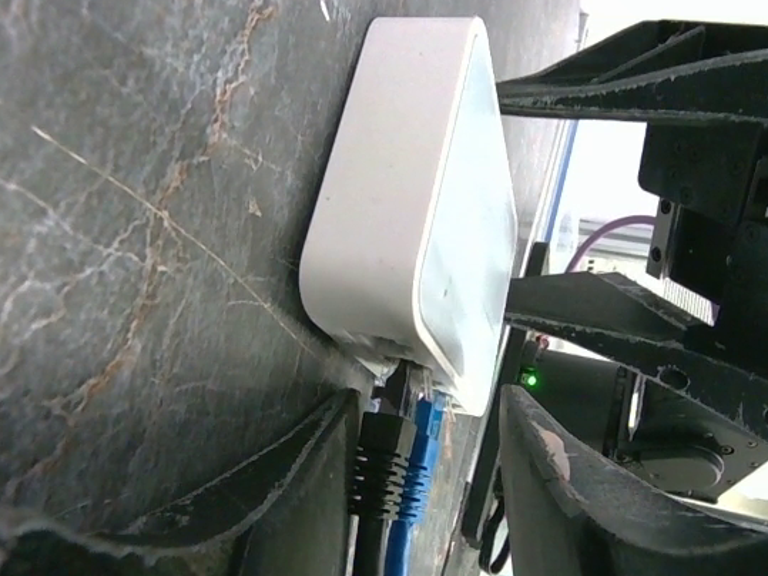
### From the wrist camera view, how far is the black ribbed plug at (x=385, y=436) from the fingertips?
0.6 in.

